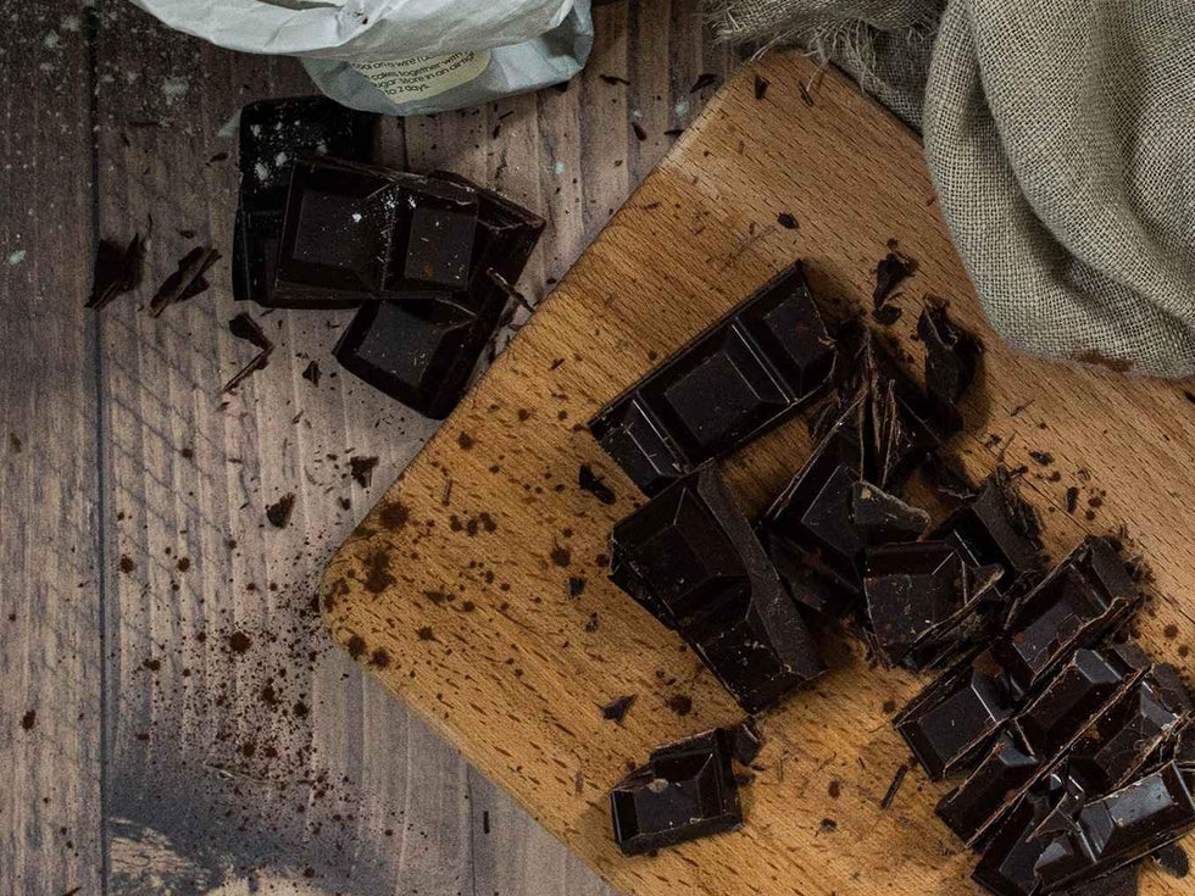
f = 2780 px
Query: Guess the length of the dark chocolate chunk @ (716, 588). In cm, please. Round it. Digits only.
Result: 5
